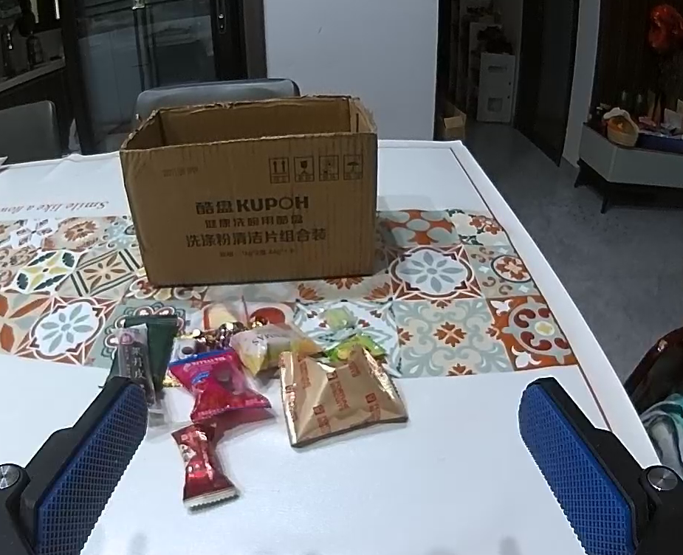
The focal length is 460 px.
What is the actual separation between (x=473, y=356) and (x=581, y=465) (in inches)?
11.45

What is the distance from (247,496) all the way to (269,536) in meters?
0.032

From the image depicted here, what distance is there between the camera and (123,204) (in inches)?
24.15

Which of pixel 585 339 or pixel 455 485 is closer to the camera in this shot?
pixel 455 485

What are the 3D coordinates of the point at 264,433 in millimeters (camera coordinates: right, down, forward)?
(-53, 110, 302)

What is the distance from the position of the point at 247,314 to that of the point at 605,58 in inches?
100.10

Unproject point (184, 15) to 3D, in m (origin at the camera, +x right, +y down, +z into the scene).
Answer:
(-0.575, -0.951, 1.397)

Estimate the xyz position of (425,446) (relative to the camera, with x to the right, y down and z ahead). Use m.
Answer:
(0.057, 0.116, 0.293)

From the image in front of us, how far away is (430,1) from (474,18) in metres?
2.562

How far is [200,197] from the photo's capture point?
38.5 centimetres

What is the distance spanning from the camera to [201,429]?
0.939 ft

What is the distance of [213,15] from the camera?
4.531 feet

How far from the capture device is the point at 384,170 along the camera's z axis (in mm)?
695

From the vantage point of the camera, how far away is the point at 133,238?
528 millimetres

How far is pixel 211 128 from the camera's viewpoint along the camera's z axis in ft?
1.590

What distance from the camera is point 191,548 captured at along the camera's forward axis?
228 mm

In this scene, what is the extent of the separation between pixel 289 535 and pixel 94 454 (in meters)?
0.199

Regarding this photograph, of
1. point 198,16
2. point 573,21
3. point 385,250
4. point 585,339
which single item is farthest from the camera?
point 573,21

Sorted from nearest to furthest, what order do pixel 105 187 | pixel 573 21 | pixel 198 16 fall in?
pixel 105 187, pixel 198 16, pixel 573 21

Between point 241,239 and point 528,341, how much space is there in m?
0.276

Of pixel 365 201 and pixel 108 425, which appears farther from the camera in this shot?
pixel 365 201

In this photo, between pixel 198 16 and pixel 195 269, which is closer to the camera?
pixel 195 269

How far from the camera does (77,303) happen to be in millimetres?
418
